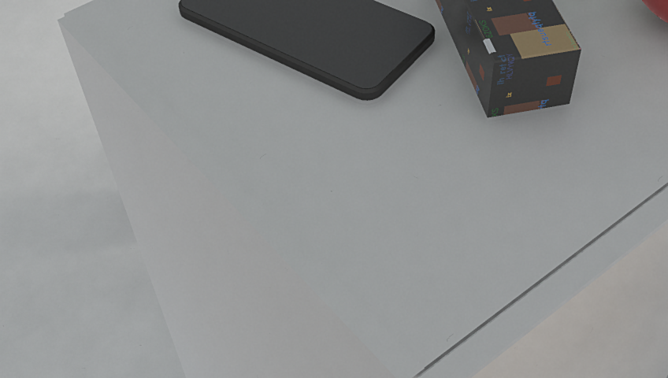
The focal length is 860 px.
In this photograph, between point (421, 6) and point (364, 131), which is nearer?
point (364, 131)

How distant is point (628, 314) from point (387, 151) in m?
0.15

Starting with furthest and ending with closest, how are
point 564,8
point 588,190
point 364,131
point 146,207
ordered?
1. point 146,207
2. point 564,8
3. point 364,131
4. point 588,190

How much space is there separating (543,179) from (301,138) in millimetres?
121

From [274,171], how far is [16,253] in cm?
73.0

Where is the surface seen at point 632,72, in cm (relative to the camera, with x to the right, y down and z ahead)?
(15.9, -6.2, 45.7)

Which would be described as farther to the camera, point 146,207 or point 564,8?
point 146,207

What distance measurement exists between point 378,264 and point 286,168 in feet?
0.24

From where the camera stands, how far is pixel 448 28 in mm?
485

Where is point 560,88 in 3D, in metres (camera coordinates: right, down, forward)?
(0.114, -0.050, 0.432)

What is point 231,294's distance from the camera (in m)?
0.50

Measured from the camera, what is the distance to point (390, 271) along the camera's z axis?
1.246 ft

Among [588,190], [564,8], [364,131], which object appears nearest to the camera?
[588,190]

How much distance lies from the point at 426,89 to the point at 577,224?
0.11 metres

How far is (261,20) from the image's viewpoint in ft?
1.60

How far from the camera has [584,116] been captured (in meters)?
0.44

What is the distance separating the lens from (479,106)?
445 millimetres

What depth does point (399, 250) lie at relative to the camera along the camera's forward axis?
0.39 metres

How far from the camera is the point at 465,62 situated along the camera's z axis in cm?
46.2

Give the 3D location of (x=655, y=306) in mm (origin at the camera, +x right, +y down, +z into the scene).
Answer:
(176, 65, 472)

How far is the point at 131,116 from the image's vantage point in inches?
18.91

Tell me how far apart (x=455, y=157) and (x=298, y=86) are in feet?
0.32
